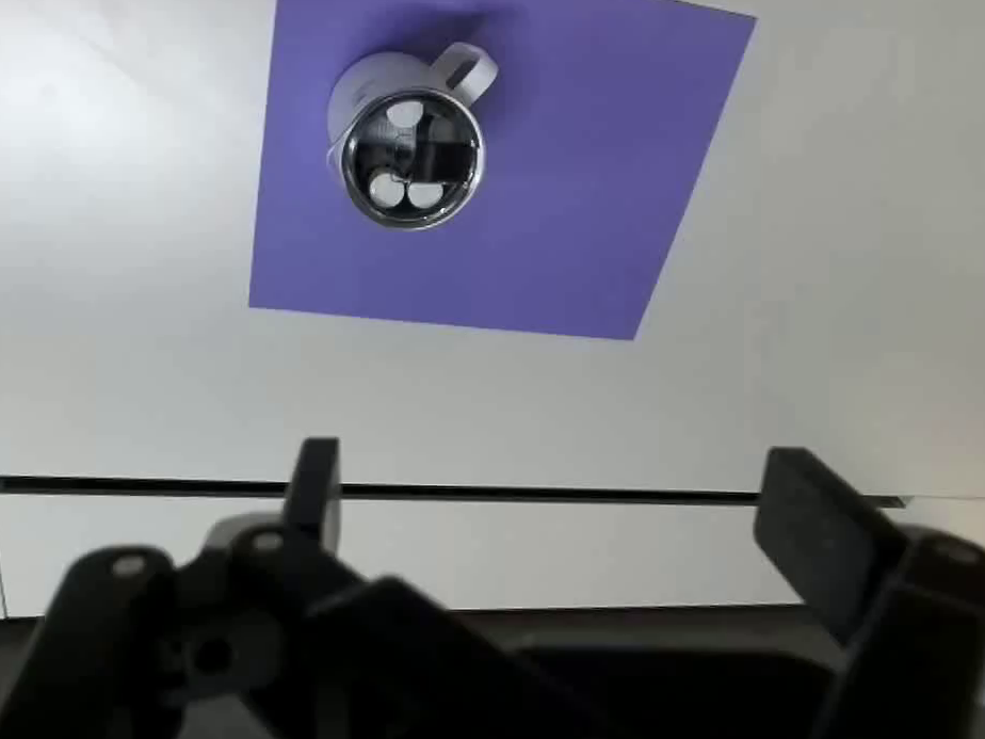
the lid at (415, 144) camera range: 46.1 centimeters.
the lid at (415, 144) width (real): 8.2 centimeters.
